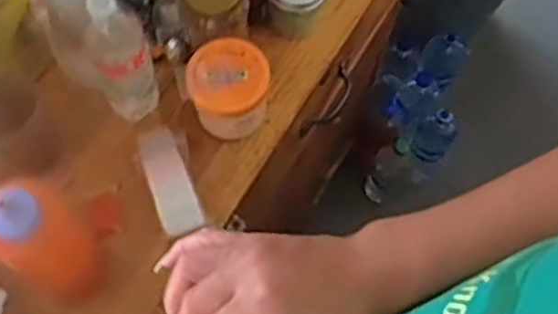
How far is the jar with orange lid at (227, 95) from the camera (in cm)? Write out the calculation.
Opposite edges: (227, 36), (227, 140)
Actual size: about 11.6 cm
Apparent size = 140 - 36 = 104 px
Focal length: about 700 px
Depth = focal length * actual size / apparent size = 700 * 11.6 / 104 = 78.1 cm
